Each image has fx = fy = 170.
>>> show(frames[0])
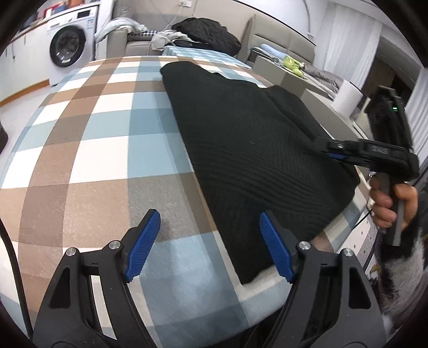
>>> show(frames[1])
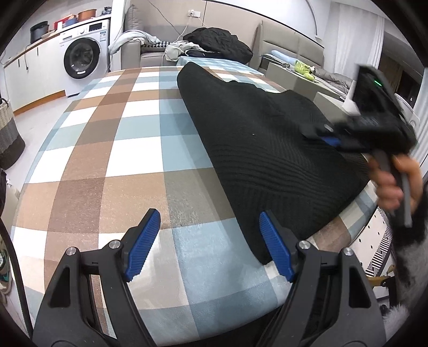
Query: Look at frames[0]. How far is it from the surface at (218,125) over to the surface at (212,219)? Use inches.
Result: 4.8
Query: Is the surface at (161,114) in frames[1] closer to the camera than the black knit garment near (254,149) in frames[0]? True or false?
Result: False
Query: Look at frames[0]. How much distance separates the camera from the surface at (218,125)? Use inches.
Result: 8.3
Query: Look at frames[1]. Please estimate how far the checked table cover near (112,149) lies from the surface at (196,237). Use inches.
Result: 6.4
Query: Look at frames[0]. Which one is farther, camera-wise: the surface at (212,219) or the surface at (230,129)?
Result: surface at (230,129)
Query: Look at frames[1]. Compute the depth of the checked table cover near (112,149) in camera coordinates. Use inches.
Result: 7.9
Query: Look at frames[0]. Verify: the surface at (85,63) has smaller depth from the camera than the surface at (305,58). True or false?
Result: True
